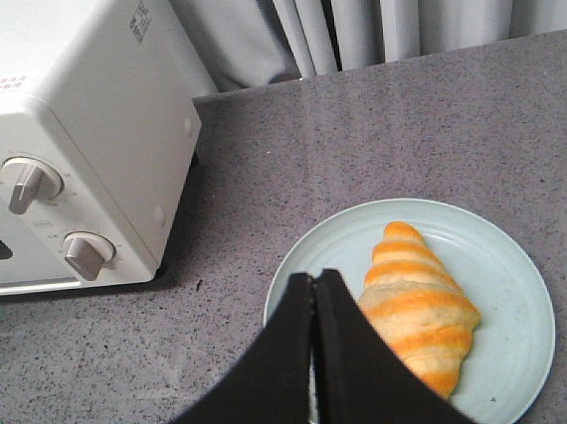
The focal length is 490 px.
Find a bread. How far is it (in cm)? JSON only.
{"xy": [414, 304], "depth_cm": 31.8}
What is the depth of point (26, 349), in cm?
41.1
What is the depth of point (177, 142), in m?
0.47
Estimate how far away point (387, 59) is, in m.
0.63
